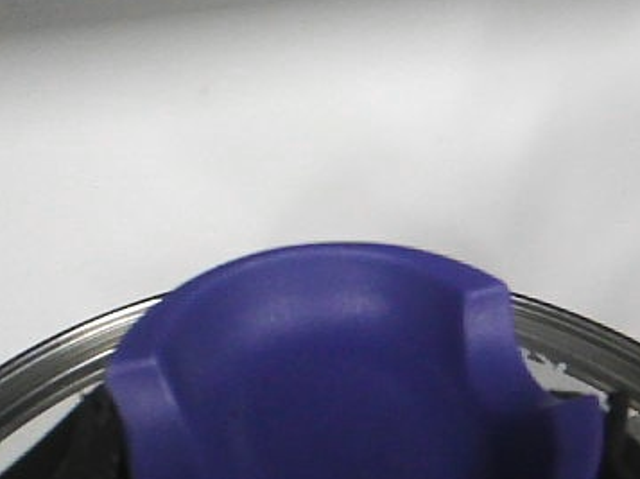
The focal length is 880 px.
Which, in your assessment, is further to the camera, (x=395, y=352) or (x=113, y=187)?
(x=113, y=187)

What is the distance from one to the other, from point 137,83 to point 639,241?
27.1 cm

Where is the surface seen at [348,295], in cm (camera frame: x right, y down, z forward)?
(0.4, 0.8, 12.6)

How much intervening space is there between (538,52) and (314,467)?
31.0 cm

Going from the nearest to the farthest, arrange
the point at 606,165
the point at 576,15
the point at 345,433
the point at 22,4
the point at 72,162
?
the point at 345,433 → the point at 22,4 → the point at 72,162 → the point at 576,15 → the point at 606,165

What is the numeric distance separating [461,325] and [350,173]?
27.0 cm

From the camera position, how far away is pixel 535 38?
1.251 ft

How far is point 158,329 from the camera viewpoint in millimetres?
115

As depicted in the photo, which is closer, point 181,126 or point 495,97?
point 181,126

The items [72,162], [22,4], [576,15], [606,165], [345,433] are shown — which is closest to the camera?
[345,433]

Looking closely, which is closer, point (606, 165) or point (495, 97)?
point (495, 97)

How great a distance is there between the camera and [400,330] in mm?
123

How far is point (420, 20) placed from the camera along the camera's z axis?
0.36m

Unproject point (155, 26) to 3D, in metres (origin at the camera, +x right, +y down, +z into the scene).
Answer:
(-0.061, -0.079, 0.325)

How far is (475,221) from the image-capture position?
0.42 metres

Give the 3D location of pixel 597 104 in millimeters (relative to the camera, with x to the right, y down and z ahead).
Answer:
(130, -63, 409)

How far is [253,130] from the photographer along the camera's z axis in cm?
36.0

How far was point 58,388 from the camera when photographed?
203 mm

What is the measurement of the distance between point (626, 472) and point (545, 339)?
10.6 cm

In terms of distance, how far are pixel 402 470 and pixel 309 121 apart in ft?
0.88

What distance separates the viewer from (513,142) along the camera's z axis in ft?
1.32

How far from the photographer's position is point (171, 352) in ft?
0.37

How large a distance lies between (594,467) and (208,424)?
4.7cm
